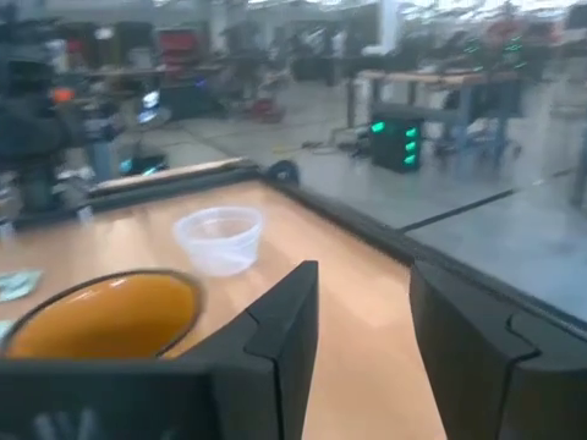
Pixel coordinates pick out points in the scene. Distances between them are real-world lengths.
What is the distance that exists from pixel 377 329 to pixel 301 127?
410.8 cm

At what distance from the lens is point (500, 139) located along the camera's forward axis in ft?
10.805

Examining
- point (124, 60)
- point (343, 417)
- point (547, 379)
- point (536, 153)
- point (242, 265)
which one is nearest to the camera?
point (547, 379)

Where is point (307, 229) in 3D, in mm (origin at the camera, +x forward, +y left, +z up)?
(577, -22, -13)

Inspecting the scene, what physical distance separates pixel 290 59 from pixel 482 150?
219.7cm

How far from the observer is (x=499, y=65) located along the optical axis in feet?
10.529

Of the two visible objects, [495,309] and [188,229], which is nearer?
[495,309]

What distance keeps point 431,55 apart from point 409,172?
1103 mm

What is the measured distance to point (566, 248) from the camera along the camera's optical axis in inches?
81.20

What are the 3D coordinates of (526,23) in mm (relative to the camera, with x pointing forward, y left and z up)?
(3022, -1885, 1591)

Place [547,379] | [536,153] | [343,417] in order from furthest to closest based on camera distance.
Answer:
[536,153]
[343,417]
[547,379]

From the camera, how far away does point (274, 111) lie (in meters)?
4.434

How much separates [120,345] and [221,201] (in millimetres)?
429

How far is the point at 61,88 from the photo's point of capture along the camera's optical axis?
0.520 metres

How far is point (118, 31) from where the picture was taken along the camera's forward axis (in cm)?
398.8

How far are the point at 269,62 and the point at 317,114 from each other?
0.763 metres

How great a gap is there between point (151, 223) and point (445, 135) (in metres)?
3.275

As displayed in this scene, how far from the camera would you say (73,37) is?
388.8 cm

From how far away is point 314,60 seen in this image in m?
4.079

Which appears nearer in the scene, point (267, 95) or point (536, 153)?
point (536, 153)

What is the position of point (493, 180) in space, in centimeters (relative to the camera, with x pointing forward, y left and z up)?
(307.5, -162.7, 32.4)

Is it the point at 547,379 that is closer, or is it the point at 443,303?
the point at 547,379

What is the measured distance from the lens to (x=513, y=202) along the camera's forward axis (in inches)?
106.37
